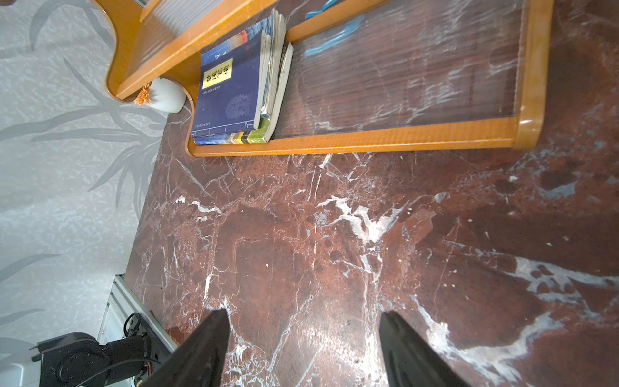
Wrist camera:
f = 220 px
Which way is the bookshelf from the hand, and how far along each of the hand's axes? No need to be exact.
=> 0.13 metres to the right, 0.09 metres up and 0.18 metres forward from the fingertips.
